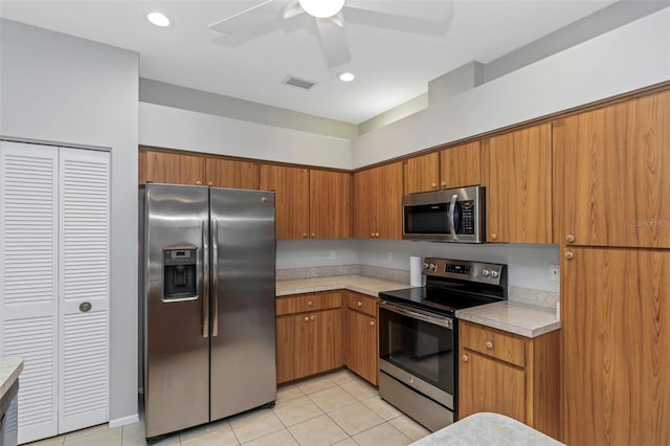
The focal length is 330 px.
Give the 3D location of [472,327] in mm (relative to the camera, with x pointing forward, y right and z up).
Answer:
(2158, 901, -682)

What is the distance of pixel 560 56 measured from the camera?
1.97m

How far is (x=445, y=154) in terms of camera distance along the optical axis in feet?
8.96

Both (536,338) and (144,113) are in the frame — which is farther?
(144,113)

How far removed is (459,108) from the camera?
2.59 m

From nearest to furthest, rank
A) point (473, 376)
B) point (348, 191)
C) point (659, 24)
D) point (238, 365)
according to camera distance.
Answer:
point (659, 24)
point (473, 376)
point (238, 365)
point (348, 191)

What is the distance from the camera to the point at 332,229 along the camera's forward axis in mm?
3709

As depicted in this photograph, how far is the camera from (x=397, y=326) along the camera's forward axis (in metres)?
2.72

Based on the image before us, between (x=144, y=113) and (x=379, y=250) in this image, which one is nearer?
(x=144, y=113)

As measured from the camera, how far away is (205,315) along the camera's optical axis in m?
2.44

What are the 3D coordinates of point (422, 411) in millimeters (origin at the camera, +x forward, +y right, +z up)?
(2451, 650, -1404)

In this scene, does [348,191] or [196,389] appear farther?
[348,191]

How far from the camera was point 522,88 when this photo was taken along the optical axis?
216 centimetres

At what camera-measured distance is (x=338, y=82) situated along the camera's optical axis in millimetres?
3076

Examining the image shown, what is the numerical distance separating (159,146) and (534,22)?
116 inches

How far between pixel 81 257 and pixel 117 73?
4.59ft

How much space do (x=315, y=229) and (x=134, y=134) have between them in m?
1.86

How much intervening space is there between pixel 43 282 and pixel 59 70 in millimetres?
1487

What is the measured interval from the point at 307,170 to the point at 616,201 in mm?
2592

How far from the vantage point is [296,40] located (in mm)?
2383

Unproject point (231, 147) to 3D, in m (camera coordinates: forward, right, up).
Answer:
(3.12, -0.98, 0.72)

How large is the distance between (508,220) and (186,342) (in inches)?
95.8

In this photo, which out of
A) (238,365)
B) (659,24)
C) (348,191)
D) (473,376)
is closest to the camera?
(659,24)
